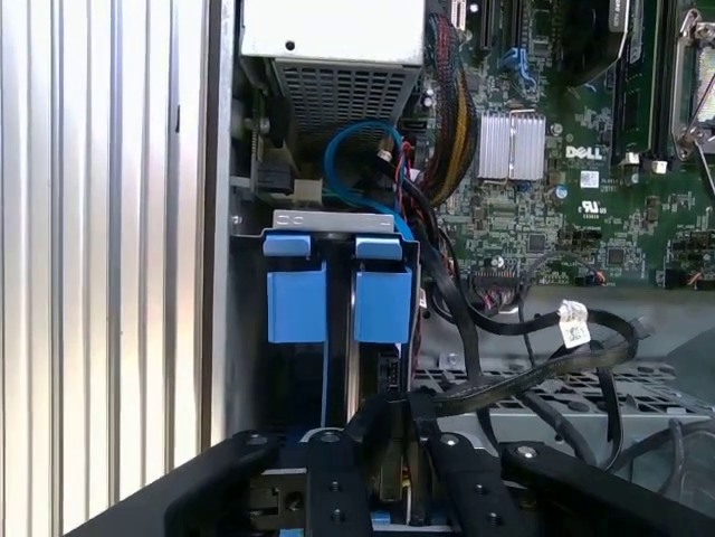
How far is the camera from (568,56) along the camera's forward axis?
0.27 metres

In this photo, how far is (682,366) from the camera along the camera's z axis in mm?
274

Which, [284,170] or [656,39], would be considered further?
[656,39]

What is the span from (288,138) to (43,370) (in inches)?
10.32

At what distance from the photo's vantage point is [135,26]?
304 millimetres

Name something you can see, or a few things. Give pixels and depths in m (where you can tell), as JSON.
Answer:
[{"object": "black wire", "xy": [503, 382]}, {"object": "motherboard", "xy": [559, 214], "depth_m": 0.303}]

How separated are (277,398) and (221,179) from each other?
0.16 metres

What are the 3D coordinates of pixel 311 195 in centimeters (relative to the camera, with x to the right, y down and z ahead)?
(-2.3, -3.8, 21.2)

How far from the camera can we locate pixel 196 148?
0.31 m

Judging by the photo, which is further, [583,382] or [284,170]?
[583,382]

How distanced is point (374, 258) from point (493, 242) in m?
0.17

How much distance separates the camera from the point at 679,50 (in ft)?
0.98

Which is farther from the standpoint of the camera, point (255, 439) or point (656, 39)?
point (656, 39)

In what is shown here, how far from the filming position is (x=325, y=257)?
0.17m

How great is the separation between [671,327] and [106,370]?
1.353ft

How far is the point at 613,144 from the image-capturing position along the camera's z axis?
11.78 inches

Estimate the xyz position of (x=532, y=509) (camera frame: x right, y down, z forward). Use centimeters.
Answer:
(3.9, 5.2, 9.7)

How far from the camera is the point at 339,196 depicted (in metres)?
0.22
